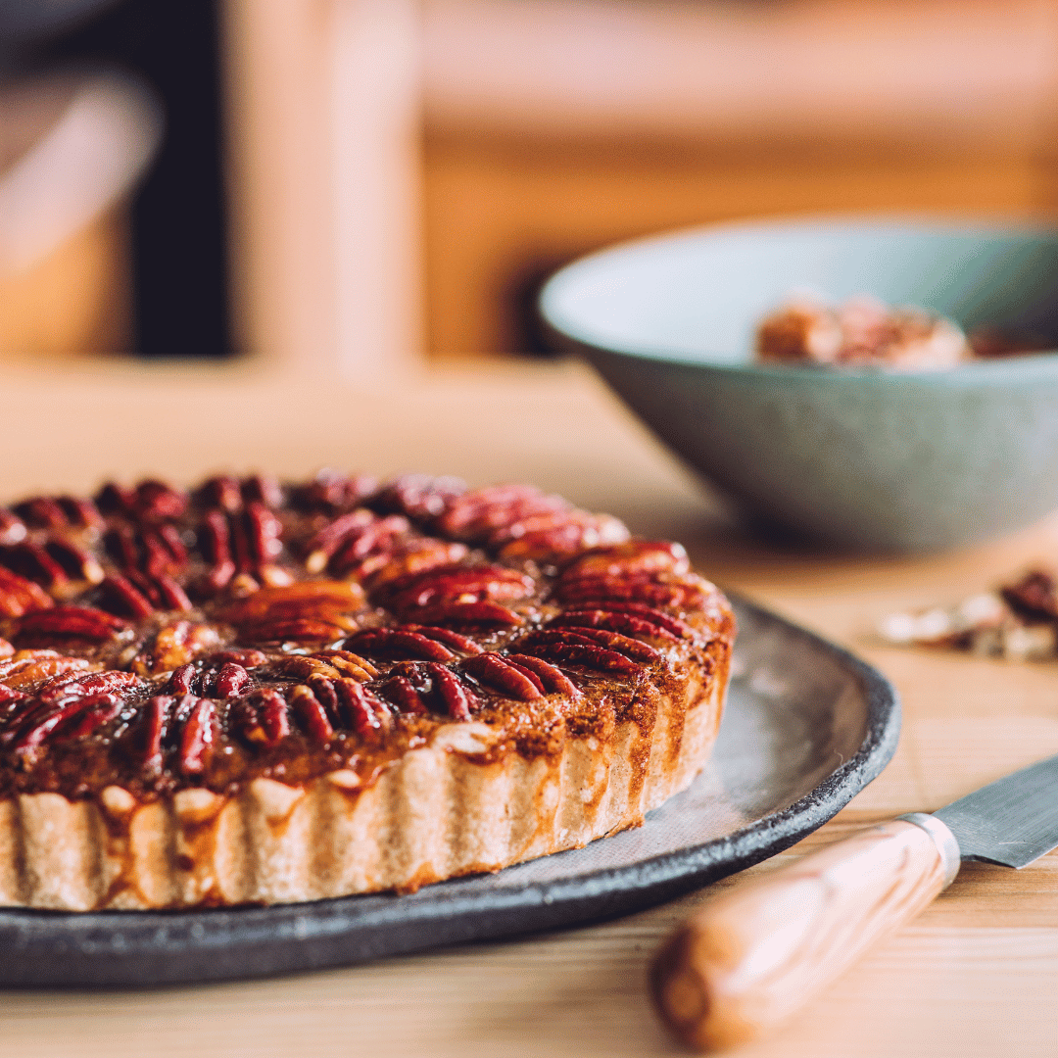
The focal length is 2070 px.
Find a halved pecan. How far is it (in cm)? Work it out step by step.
Location: (457, 587)
Edge pixels: (382, 594), (532, 580)
Apparent span = √((532 − 382)² + (594 − 580)²) = 151 px
Physical span ≈ 3.6 cm
Distance from the camera = focal length × physical span ÷ apparent span = 2070 × 3.6 ÷ 151 = 49.4 cm
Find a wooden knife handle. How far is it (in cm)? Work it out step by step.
Location: (795, 931)
Edge pixels: (662, 1016), (950, 832)
Apparent span = √((950 − 662)² + (1016 − 832)²) = 342 px
Physical span ≈ 6.3 cm
Distance from the camera = focal length × physical span ÷ apparent span = 2070 × 6.3 ÷ 342 = 38.1 cm
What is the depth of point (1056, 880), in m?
0.45
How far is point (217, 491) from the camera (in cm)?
57.6
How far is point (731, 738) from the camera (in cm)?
50.8
